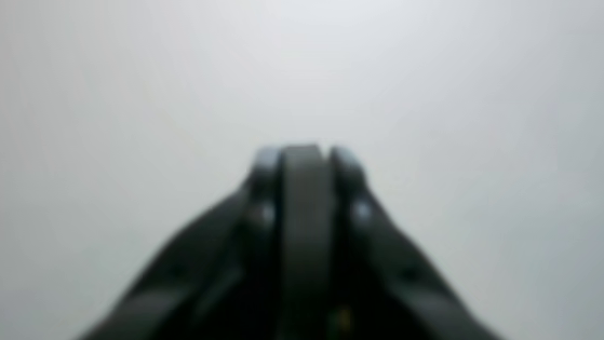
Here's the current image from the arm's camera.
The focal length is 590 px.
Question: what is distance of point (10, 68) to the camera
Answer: 13.9 cm

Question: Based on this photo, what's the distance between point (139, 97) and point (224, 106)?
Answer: 2.0 cm

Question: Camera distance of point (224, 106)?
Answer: 14.4 cm

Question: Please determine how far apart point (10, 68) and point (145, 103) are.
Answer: 3.2 cm

